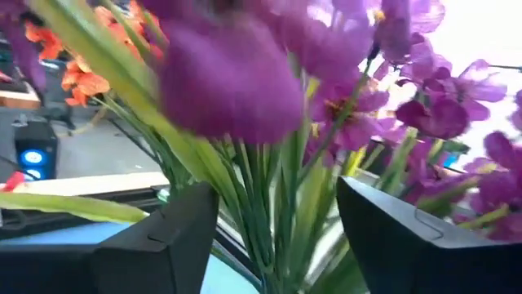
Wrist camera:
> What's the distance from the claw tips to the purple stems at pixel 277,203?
0.6 cm
